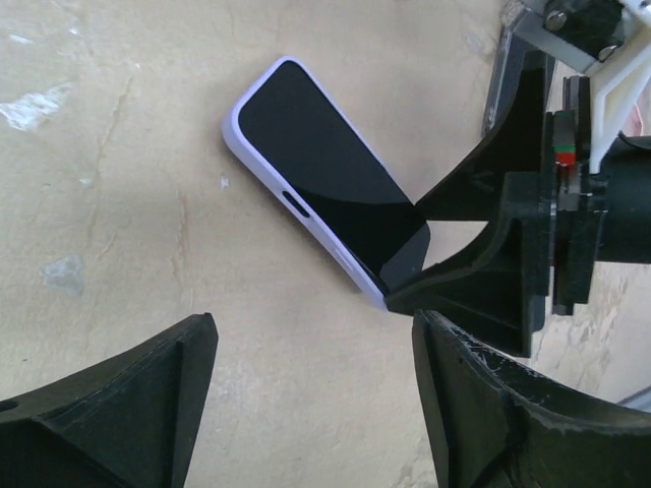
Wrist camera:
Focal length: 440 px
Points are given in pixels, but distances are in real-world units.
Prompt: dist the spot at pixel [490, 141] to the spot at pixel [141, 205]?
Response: 18.1 centimetres

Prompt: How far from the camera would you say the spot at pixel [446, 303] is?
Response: 22.0 centimetres

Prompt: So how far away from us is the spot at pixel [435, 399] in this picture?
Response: 12.0 centimetres

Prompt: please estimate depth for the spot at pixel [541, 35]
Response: 13.9 centimetres

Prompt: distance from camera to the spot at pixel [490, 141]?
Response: 23.4 centimetres

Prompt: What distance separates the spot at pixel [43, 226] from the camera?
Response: 18.6 centimetres

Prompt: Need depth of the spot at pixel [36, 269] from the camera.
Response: 18.4 centimetres

